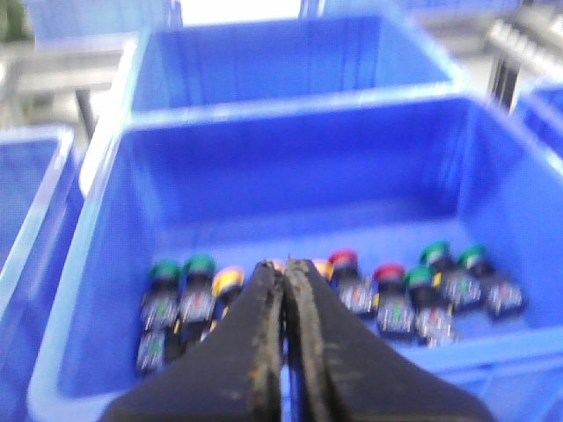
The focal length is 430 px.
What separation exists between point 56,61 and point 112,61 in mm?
129

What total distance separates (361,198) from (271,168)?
0.454ft

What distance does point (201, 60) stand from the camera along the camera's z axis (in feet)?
2.443

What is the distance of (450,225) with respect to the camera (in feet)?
1.879

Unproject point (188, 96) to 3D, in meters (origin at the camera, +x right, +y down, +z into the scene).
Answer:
(-0.167, -0.173, 0.777)

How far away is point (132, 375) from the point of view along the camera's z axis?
397 millimetres

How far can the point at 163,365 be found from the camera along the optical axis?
40.2cm

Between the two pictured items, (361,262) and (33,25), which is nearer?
(361,262)

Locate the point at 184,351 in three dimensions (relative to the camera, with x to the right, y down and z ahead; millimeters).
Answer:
(-93, 150, 414)

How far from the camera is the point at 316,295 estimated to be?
91mm

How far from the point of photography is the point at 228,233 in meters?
0.569

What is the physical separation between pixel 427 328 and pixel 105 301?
11.70 inches

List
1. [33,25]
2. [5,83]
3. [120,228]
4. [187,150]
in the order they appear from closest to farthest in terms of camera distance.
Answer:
[120,228]
[187,150]
[5,83]
[33,25]

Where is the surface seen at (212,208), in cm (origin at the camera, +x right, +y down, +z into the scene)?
(-9.0, 2.1, 56.1)

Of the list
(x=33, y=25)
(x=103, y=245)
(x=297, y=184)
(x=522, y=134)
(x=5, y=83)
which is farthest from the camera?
(x=33, y=25)

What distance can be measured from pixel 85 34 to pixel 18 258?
1.111 m

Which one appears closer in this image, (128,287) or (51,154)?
(128,287)

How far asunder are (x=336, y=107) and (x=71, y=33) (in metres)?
1.057

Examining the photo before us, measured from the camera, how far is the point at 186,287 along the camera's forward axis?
0.468 meters

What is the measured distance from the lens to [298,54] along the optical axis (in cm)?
75.6

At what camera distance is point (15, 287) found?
12.41 inches

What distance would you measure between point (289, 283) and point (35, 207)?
0.350 m
